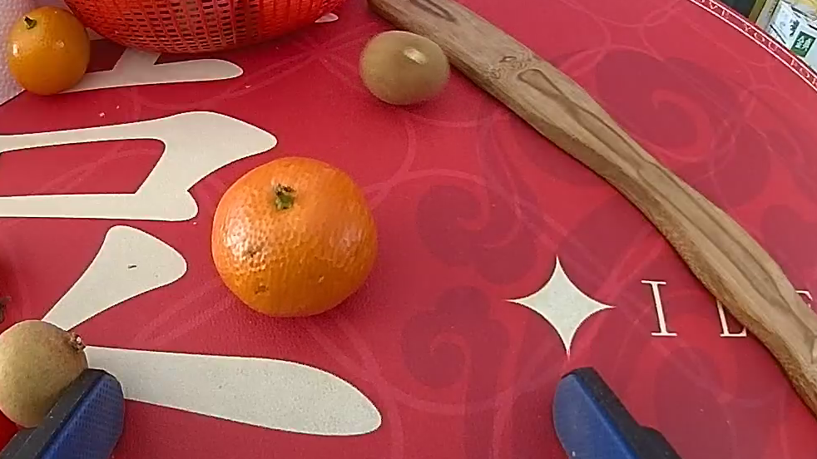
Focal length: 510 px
Prompt: For a viewer looking at a mirror reflection of this photo, which item sits on the left-hand side, the big orange seen at (x=293, y=235) or the wooden back scratcher seen at (x=666, y=210)?
Response: the wooden back scratcher

Prompt: Could the gripper sweep through the whole right half of the photo and hit the wooden back scratcher seen at (x=666, y=210)?
Response: yes

Prompt: A shout from the camera bounces off each object. Which of the brown fruit seen at (x=36, y=370) or the kiwi seen at (x=405, y=68) sends its echo back slower?
Response: the kiwi

Prompt: If a loop walks image rows from top to bottom, which of the kiwi seen at (x=405, y=68) or the wooden back scratcher seen at (x=666, y=210) does it hit last?
Response: the wooden back scratcher

Prompt: Which side of the image, left or right, is nearer to the brown fruit seen at (x=36, y=370)?
Response: left

Prompt: If I put my fingers on the right side of the brown fruit seen at (x=36, y=370), from the camera's view, are they between the brown fruit seen at (x=36, y=370) and the kiwi seen at (x=405, y=68)?
Response: yes

